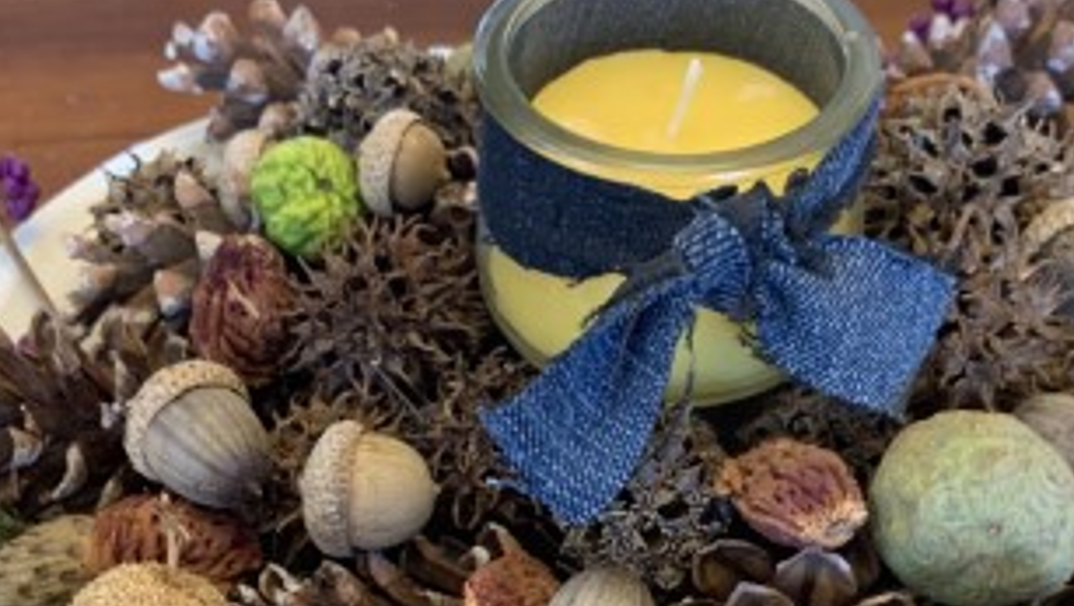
<question>What would a ruler say the denim fabric wrap is, lengthwise? (Unit: cm) Reply in plain English.</question>
<answer>That's around 8.1 centimeters.</answer>
<question>How far apart, point to point, are the denim fabric wrap at pixel (680, 274) and the yellow candle at pixel (648, 159)? (Unit: cm) Reply in plain English.</question>
<answer>Somewhere around 2.2 centimeters.</answer>
<question>Need depth of the yellow candle at pixel (648, 159) from the camera. (Unit: cm) Reply in plain English.</question>
<answer>It's roughly 42.0 centimeters from the lens.</answer>
<question>Estimate the camera's range to the denim fabric wrap. (Unit: cm) Reply in plain English.</question>
<answer>41.4 centimeters, roughly.</answer>
